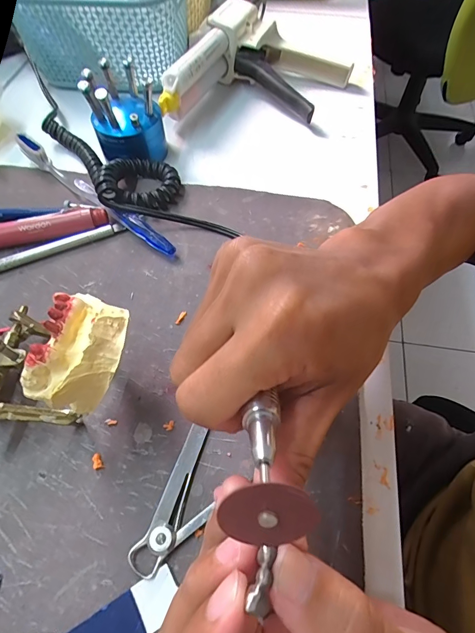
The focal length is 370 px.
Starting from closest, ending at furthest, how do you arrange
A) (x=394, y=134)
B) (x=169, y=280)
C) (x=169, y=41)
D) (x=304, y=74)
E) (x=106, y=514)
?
(x=106, y=514) < (x=169, y=280) < (x=169, y=41) < (x=304, y=74) < (x=394, y=134)

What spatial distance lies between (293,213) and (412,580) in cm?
38.0

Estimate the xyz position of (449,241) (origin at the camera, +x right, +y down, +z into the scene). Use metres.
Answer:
(0.145, -0.051, 0.252)

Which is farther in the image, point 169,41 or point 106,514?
point 169,41

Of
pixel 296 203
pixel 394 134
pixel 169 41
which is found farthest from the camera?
pixel 394 134

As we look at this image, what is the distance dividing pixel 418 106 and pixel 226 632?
5.628 ft

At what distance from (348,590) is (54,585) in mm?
148

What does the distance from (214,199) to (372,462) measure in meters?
0.229

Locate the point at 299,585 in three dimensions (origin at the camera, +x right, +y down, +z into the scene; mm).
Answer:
(17, 75, 103)

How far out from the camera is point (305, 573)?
106 millimetres

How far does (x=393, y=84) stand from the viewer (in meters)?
1.356

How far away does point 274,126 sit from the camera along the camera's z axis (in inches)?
15.39

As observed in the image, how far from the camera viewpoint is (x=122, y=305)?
0.260 metres

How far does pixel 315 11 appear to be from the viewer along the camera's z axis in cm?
48.9

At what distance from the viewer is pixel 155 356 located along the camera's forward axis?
24.0cm

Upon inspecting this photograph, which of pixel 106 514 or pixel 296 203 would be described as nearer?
pixel 106 514

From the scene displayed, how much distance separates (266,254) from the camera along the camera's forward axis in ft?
0.437

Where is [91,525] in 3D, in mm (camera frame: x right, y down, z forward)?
(-75, 107, 191)

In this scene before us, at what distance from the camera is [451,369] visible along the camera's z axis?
1039mm

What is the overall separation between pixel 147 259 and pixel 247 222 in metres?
0.086

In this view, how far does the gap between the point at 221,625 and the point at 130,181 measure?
0.307m

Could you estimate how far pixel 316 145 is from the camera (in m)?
0.372

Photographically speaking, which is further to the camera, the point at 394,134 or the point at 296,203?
the point at 394,134
